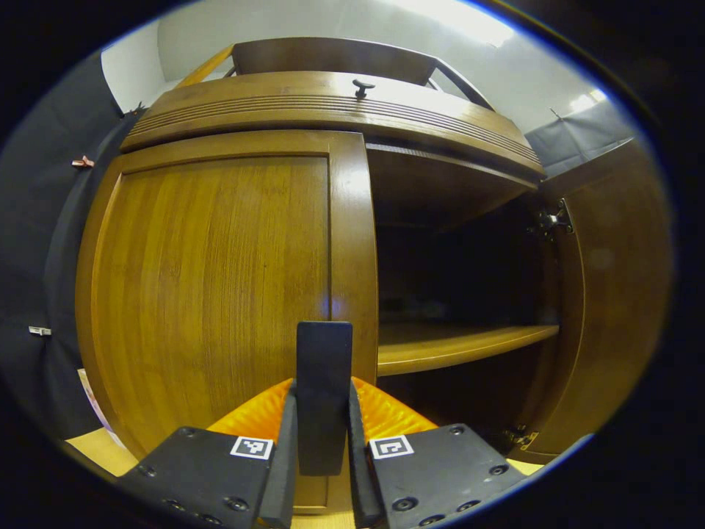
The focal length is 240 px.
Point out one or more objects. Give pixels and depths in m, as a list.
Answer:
- wooden shoe cabinet [322,109]: 0.195 m
- dark vertical handle [323,397]: 0.106 m

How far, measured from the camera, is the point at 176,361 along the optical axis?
0.451ft

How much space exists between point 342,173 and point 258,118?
0.11 metres

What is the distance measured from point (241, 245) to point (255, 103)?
0.19 m

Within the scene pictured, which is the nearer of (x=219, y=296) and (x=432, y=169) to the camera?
(x=219, y=296)

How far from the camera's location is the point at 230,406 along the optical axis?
0.464 feet

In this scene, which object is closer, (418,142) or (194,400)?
(194,400)

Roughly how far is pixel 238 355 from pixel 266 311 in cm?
4.7

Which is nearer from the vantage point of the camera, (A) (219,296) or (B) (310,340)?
(B) (310,340)

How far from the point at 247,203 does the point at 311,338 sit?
0.433 ft

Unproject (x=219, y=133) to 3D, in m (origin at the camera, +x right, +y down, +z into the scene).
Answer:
(-0.130, -0.157, 0.178)

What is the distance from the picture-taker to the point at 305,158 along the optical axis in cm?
18.6

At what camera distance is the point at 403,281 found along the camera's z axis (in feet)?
1.92

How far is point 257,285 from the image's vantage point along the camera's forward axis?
165 millimetres

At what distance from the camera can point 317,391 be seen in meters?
0.11

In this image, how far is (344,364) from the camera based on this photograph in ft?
0.37

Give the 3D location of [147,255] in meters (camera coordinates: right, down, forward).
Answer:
(-0.174, -0.010, 0.145)

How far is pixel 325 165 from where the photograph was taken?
18.9 centimetres
